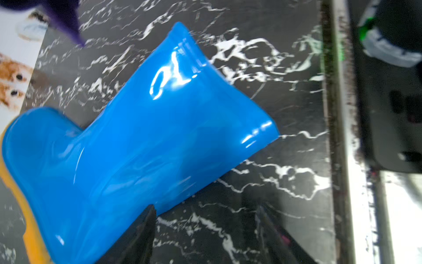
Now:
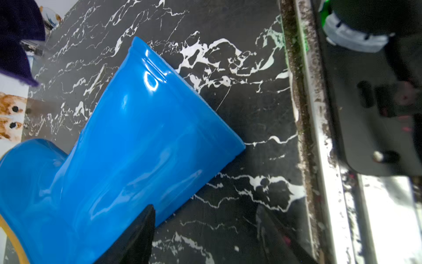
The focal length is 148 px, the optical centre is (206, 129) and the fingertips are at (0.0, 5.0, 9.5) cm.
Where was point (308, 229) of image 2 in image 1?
[329, 218]
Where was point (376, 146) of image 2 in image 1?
[402, 146]
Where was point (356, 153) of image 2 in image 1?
[384, 151]
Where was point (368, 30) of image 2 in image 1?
[406, 46]
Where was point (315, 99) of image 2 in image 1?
[346, 103]
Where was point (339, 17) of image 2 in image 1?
[381, 32]
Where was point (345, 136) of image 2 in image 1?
[375, 135]
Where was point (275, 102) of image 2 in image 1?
[308, 101]
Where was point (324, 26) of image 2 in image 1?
[364, 39]
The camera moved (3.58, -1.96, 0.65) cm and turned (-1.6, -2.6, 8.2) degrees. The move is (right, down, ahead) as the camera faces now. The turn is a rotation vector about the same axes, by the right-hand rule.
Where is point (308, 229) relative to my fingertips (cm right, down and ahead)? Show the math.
Match in image 1: (329, 218)
Lens distortion: small
Without the rotation = (329, 218) rotated by (1.6, 2.6, -8.2) degrees = (350, 197)
Disparity in x = 350 - 308 = 42 px
Pixels from centre = 350 - 206 = 144 px
Depth = (focal length × move right - pixels from centre × move ahead) / disparity = (148 × 3.58 - 144 × 0.65) / 42 = (529.84 - 93.6) / 42 = 436.24 / 42 = 10.4 cm
Right of the camera ≈ 7.2 cm
Down from the camera ≈ 6.7 cm
From the fingertips = (right, down, depth) - fingertips = (7.2, 6.7, 10.4) - (0.0, 5.0, 9.5) = (7.2, 1.7, 0.9) cm
Would the fingertips close on that exact spot? no
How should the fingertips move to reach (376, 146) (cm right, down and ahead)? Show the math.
Match in image 1: (402, 146)
Lens distortion: small
Without the rotation = (402, 146) rotated by (1.6, 2.6, -8.2) degrees = (422, 112)
Disparity in x = 422 - 376 = 46 px
Pixels from centre = 422 - 206 = 216 px
Depth = (focal length × move right - pixels from centre × move ahead) / disparity = (148 × 3.58 - 216 × 0.65) / 46 = (529.84 - 140.4) / 46 = 389.44 / 46 = 8.5 cm
Right of the camera = (x - centre x) × depth / focal length = (376 - 206) × 8.5 / 148 = 9.8 cm
Down from the camera = (y - centre y) × depth / focal length = (146 - 129) × 8.5 / 148 = 1.0 cm
From the fingertips = (right, down, depth) - fingertips = (9.8, 1.0, 8.5) - (0.0, 5.0, 9.5) = (9.8, -4.0, -1.0) cm
Would the fingertips close on that exact spot? no
